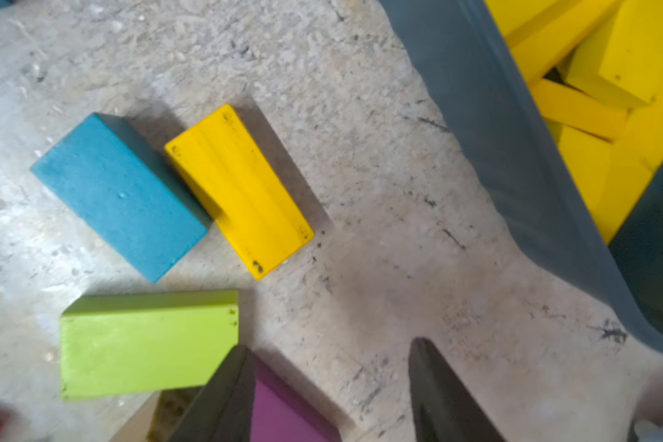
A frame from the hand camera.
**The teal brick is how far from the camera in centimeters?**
Approximately 11.2 centimeters

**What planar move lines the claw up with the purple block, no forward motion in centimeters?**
1.6 centimeters to the left, 6.5 centimeters down

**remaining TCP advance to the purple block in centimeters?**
Approximately 2.3 centimeters

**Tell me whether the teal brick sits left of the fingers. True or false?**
True

